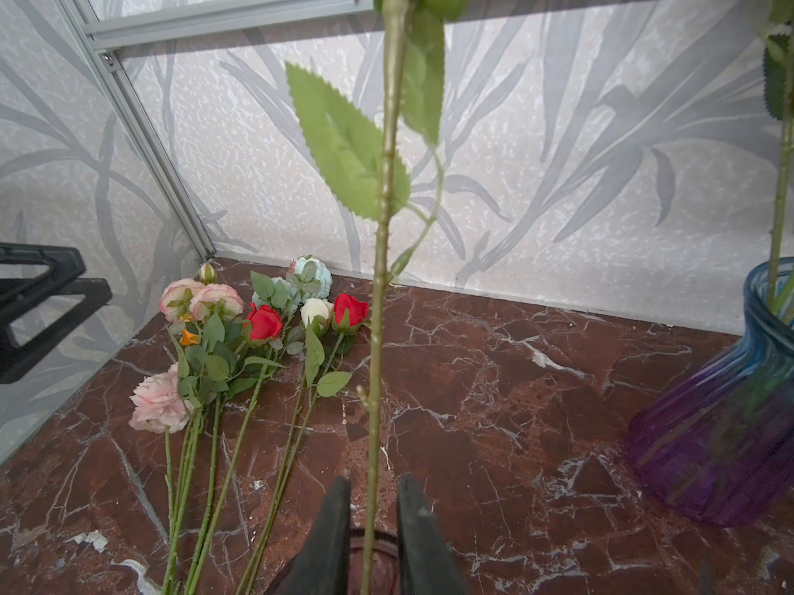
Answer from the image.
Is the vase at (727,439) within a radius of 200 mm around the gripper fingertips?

no

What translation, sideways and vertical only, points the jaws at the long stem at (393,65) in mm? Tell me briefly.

It needs 8 mm to the right and 100 mm up.

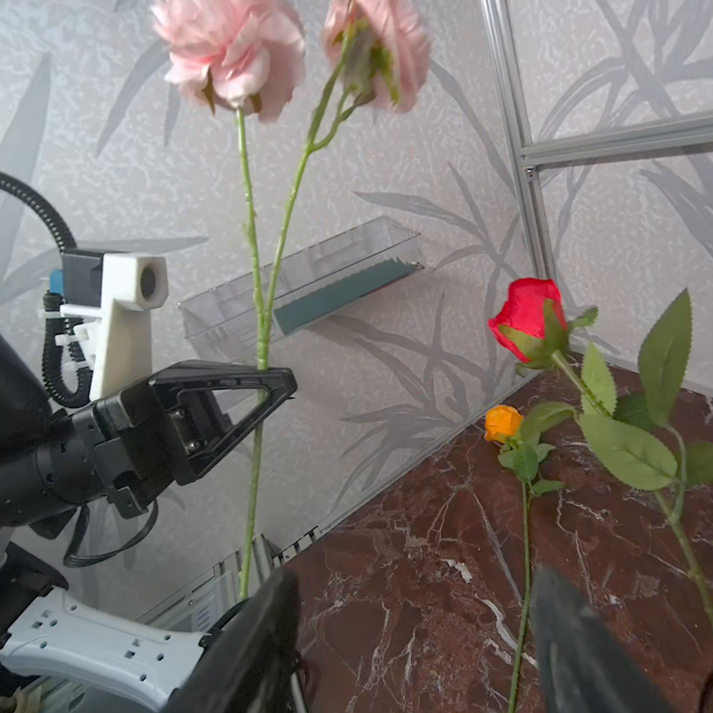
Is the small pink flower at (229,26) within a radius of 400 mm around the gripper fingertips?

yes

